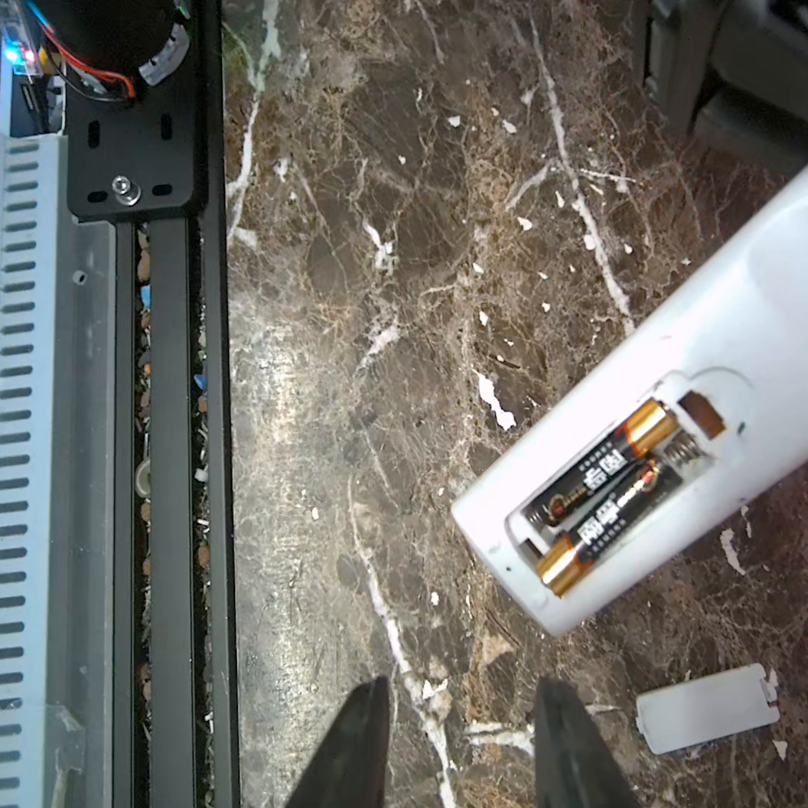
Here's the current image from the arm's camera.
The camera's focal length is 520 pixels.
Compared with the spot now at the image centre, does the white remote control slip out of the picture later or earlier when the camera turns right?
later
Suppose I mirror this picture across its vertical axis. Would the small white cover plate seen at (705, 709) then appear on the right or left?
left
